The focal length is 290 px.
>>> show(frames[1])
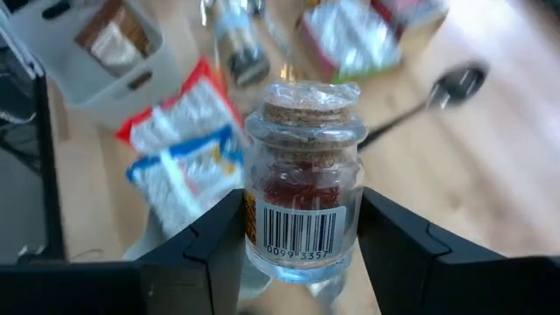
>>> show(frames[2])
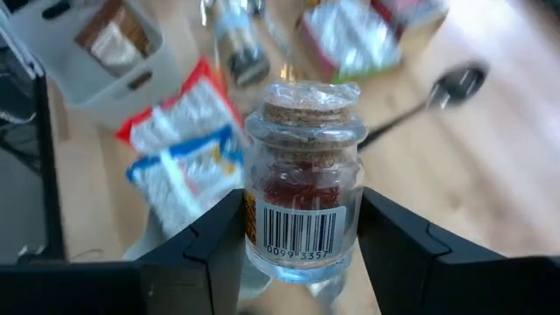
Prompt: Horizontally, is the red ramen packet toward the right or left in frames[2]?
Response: left

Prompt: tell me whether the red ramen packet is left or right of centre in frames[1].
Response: left

